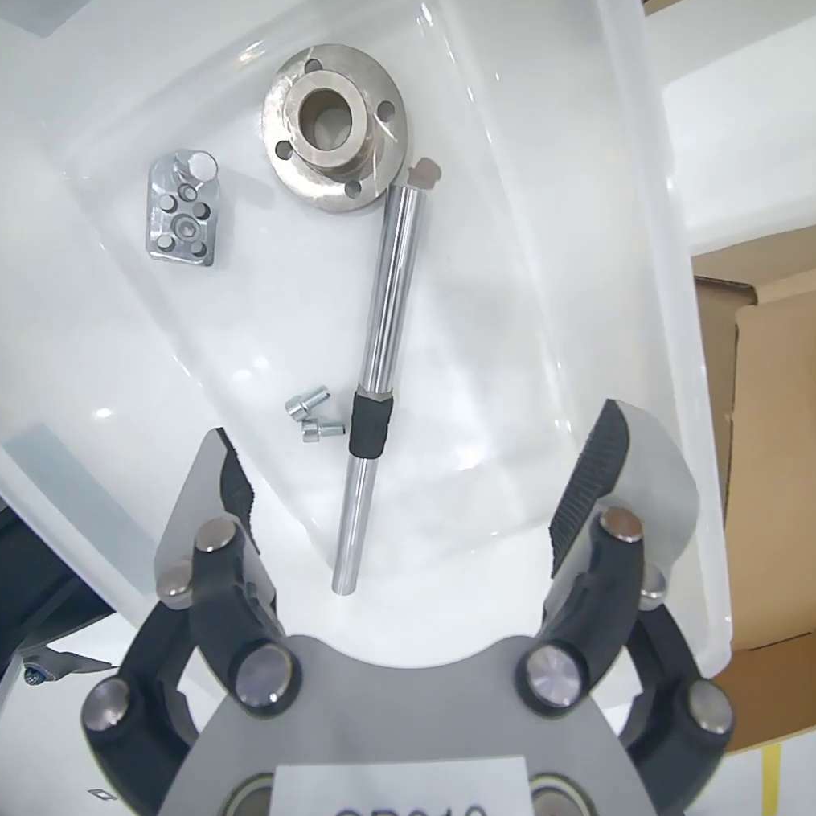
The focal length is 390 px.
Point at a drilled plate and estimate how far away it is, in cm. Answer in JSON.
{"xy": [182, 211], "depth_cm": 16.1}
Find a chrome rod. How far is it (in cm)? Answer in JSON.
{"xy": [382, 314], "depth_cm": 18.1}
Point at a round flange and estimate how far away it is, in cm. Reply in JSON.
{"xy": [336, 143], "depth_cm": 14.9}
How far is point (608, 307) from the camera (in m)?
0.18
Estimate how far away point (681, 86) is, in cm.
14.5
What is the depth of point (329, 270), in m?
0.18
